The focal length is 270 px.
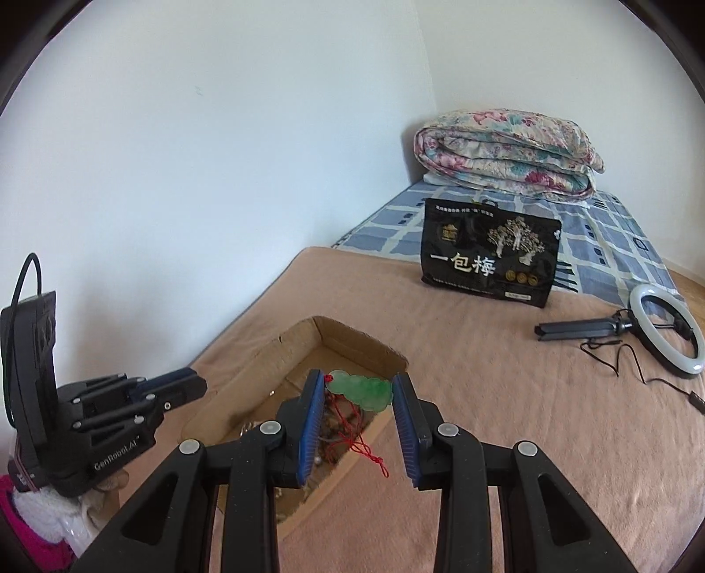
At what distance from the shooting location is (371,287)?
500 mm

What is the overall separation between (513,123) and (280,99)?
0.749 meters

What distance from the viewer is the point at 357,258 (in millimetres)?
578

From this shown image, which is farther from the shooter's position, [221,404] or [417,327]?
[417,327]

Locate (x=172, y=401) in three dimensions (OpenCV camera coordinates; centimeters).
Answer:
(-13.0, 6.8, 15.3)

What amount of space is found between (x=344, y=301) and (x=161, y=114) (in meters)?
0.475

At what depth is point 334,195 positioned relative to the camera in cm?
67.9

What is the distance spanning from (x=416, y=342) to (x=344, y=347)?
105mm

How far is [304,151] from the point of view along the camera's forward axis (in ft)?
1.818

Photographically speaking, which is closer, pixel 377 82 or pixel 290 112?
pixel 290 112

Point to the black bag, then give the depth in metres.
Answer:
[489, 259], 0.399 metres

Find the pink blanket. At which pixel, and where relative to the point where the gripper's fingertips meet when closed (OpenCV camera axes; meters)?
(529, 397), offset (0.221, 0.079, 0.149)

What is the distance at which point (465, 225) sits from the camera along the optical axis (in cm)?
40.0

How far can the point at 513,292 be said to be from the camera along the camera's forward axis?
0.391 m

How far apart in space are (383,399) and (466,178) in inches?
39.62

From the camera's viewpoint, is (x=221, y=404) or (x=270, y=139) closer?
(x=221, y=404)

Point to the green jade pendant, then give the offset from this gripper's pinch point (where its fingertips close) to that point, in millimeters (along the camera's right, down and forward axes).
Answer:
(363, 389), offset (3, 3, -4)

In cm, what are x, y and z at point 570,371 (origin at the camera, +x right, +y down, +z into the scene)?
(30.5, 9.2, 28.5)

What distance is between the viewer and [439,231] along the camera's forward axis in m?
0.423

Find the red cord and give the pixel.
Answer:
(353, 433)

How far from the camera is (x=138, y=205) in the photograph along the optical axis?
30.2 centimetres
